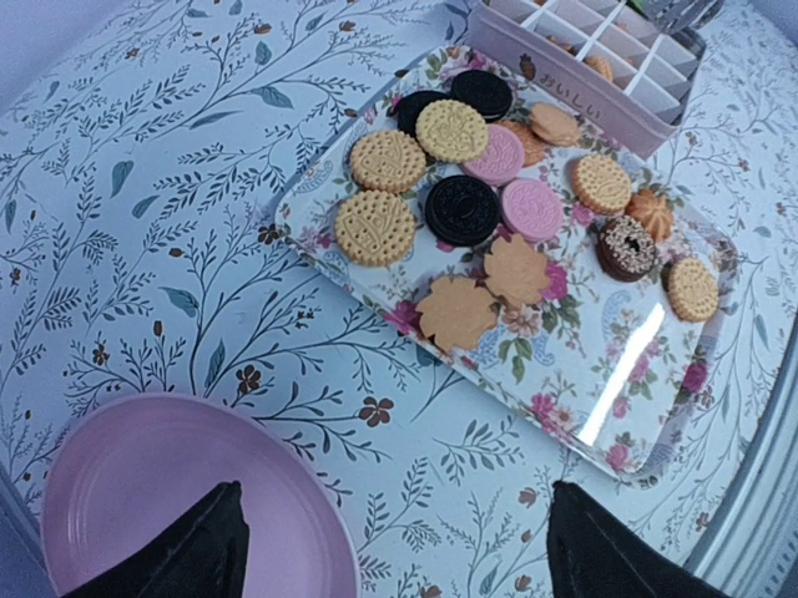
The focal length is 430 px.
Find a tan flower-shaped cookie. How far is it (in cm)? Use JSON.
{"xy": [455, 310], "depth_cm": 23.4}
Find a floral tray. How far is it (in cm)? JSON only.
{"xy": [600, 364], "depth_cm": 24.6}
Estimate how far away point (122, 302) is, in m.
0.238
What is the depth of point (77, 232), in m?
0.248
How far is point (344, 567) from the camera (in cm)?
19.6
